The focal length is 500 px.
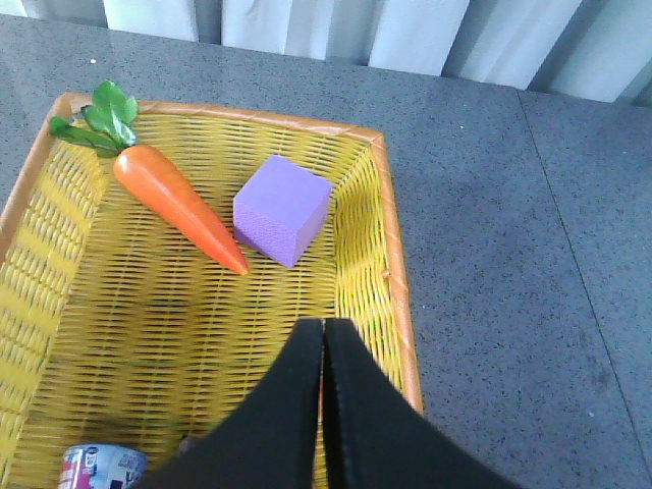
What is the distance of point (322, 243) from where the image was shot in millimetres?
457

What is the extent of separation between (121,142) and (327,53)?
1.001ft

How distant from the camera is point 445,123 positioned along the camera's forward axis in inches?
23.31

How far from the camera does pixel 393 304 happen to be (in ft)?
1.219

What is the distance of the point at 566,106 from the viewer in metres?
0.651

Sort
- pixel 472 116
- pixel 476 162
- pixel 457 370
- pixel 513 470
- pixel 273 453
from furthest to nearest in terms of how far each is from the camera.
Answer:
pixel 472 116, pixel 476 162, pixel 457 370, pixel 513 470, pixel 273 453

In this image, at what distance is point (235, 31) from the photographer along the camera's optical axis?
585 millimetres

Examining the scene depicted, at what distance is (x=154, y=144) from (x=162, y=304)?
0.467ft

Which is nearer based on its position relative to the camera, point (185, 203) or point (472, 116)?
point (185, 203)

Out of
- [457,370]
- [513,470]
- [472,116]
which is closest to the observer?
[513,470]

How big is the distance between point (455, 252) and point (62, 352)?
0.348m

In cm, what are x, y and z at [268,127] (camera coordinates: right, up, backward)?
(-4.9, 9.4, -45.2)

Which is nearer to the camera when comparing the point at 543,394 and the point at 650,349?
the point at 543,394

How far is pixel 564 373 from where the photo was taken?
0.439 m

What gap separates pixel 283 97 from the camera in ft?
1.865

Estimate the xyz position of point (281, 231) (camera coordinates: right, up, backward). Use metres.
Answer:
(-0.032, 0.001, -0.394)

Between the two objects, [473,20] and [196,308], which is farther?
[473,20]

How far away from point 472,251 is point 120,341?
0.327 metres

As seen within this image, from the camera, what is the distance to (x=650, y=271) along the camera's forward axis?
0.523 metres

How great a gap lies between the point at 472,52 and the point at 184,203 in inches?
16.43

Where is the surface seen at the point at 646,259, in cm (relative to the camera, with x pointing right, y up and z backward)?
(34.0, -2.8, -53.2)

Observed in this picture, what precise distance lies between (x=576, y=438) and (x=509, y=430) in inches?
2.22

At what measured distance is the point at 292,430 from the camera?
0.068 metres
